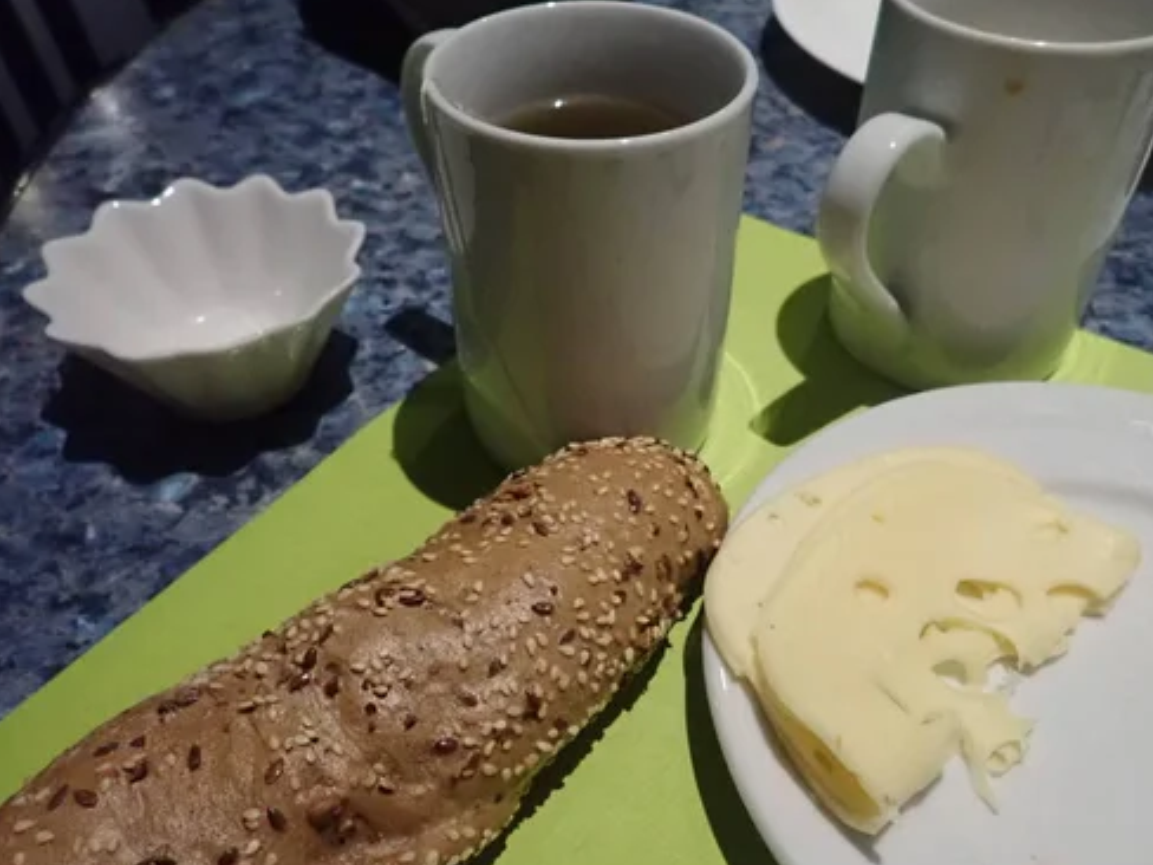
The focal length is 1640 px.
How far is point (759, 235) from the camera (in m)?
0.56
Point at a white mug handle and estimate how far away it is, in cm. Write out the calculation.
Pixel: (865, 192)
Edges: (851, 282), (899, 114)
Size in pixels = √((899 - 851)² + (282 - 114)²) = 175 px
Physical size ≈ 4.6 cm
Distance = focal length × physical size / size in pixels = 1640 × 4.6 / 175 = 43.1 cm
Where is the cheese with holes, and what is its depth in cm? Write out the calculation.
Pixel: (906, 615)
Edges: (764, 705), (1085, 516)
Size in pixels = √((1085 - 764)² + (705 - 516)²) = 373 px
Physical size ≈ 9.2 cm
Distance = focal length × physical size / size in pixels = 1640 × 9.2 / 373 = 40.5 cm
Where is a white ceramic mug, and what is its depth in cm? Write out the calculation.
Pixel: (587, 218)
Edges: (577, 5), (596, 436)
Size in pixels = √((596 - 577)² + (436 - 5)²) = 431 px
Physical size ≈ 11.1 cm
Distance = focal length × physical size / size in pixels = 1640 × 11.1 / 431 = 42.2 cm
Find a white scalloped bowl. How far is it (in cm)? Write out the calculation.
Pixel: (204, 291)
Edges: (34, 306), (357, 277)
Size in pixels = √((357 - 34)² + (306 - 277)²) = 324 px
Physical size ≈ 10.0 cm
Distance = focal length × physical size / size in pixels = 1640 × 10.0 / 324 = 50.6 cm
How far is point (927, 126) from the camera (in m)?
0.43
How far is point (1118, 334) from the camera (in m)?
0.52
